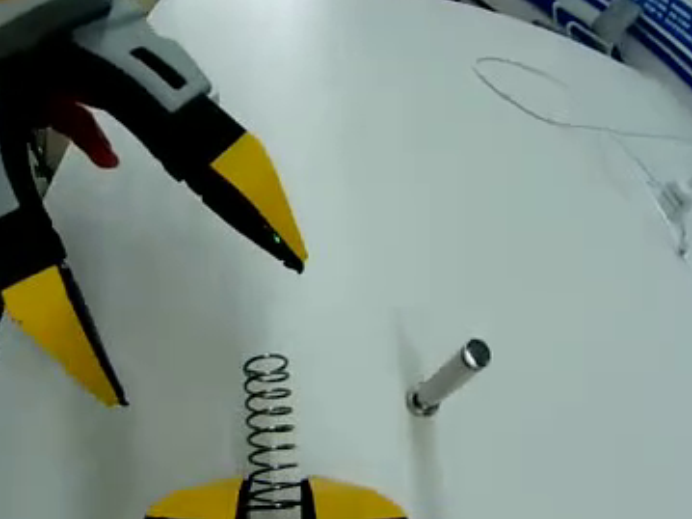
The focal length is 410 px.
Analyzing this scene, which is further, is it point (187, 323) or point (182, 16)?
point (182, 16)

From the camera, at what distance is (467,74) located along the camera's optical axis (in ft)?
1.373

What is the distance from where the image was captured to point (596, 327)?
23.6 cm

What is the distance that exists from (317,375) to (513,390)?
10.7 centimetres

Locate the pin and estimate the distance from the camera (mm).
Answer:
(448, 377), 153 mm

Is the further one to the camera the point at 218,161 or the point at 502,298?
the point at 502,298

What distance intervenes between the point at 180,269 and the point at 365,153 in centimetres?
15.7

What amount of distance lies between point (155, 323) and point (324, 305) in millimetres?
87

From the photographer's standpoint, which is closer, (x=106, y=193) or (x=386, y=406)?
(x=386, y=406)

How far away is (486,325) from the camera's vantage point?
22.0 cm

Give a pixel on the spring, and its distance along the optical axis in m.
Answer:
[268, 419], 0.168 m

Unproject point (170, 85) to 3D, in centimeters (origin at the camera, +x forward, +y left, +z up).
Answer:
(12.9, 6.1, 6.5)

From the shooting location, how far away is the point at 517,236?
0.881 ft

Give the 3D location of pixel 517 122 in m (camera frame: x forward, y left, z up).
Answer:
(0.372, -0.177, 0.138)

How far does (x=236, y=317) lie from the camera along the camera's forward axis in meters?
0.195

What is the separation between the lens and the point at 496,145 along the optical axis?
13.14 inches

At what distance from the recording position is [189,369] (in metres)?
0.174

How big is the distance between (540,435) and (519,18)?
3753 millimetres

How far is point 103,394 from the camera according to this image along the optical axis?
9.4 centimetres
